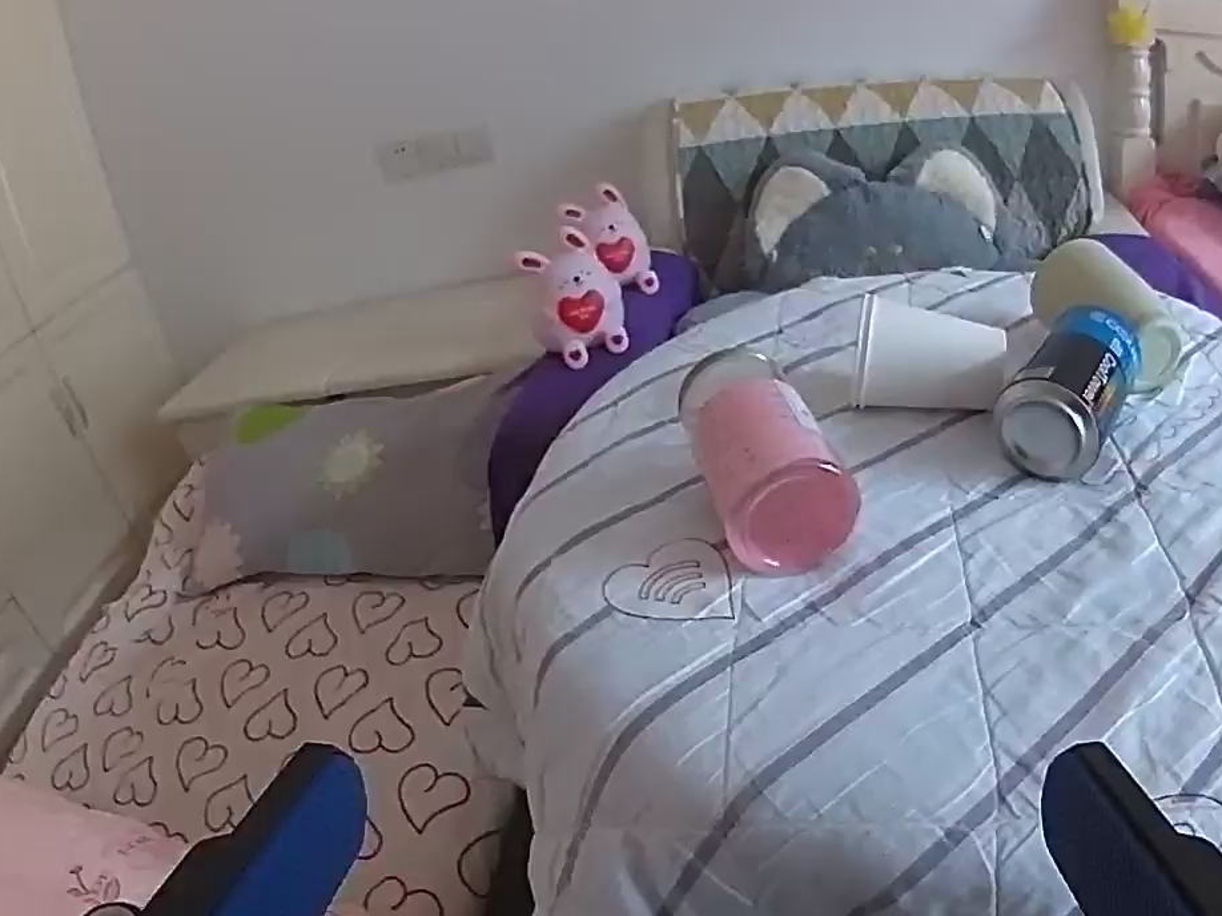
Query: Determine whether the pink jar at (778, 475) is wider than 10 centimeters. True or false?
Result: false
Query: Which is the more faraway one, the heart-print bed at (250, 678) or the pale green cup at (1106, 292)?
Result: the heart-print bed
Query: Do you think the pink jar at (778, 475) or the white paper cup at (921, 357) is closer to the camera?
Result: the pink jar
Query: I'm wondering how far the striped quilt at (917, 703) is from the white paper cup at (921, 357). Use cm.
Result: ~23.5 centimeters
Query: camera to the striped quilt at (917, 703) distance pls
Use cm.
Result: ~32.7 centimeters
